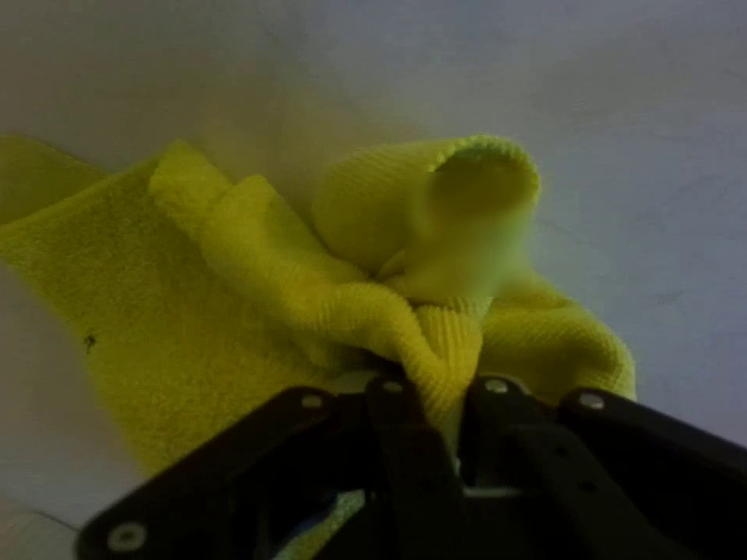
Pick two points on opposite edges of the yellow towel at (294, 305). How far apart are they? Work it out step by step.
Actual size ≈ 18.1 cm
Edge pixels: (51, 306), (577, 305)
Size in the image = √((577 − 51)² + (306 − 305)²) = 526 px
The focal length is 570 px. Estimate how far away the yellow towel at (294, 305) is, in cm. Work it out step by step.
Distance = focal length × actual size ÷ size in the image = 570 × 18.1 ÷ 526 = 19.6 cm
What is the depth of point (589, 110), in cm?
16.5
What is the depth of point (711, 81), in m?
0.155
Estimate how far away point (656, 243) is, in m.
0.175
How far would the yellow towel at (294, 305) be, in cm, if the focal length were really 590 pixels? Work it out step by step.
Distance = focal length × actual size ÷ size in the image = 590 × 18.1 ÷ 526 = 20.3 cm
